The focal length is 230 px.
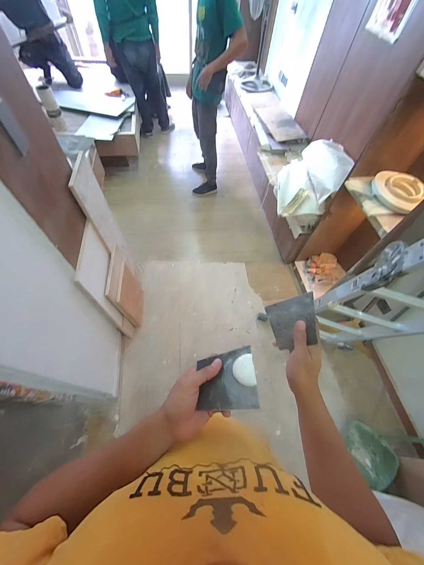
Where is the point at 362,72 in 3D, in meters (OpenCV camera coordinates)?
(1.052, -1.472, 1.586)

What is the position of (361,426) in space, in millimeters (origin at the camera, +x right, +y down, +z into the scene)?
(858, 828, 1302)

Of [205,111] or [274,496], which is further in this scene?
[205,111]

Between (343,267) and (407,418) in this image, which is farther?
(343,267)

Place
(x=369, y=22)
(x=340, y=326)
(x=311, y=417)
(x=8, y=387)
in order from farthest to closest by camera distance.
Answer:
(x=369, y=22)
(x=340, y=326)
(x=8, y=387)
(x=311, y=417)

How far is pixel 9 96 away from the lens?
641mm

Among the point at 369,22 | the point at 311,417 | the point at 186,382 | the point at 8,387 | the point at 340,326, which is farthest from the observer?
the point at 369,22

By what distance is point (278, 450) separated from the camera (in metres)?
1.252

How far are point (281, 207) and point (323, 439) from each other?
4.968ft

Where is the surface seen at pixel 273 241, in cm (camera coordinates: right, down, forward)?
(55.9, -36.8, 206.2)

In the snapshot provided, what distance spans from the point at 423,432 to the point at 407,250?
4.379 ft

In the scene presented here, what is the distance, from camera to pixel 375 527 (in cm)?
32.0

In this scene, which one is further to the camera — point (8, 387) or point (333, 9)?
point (333, 9)

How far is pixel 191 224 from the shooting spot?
7.729 ft

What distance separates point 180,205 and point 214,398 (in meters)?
2.341

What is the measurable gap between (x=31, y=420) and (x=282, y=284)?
1.912 metres

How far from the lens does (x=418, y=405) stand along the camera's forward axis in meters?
1.261

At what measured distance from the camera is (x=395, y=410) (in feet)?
4.515

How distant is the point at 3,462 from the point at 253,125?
3.249m

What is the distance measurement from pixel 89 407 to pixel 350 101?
277.6 centimetres

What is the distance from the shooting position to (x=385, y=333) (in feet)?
3.356

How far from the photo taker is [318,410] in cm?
38.5

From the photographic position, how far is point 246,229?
2082 mm
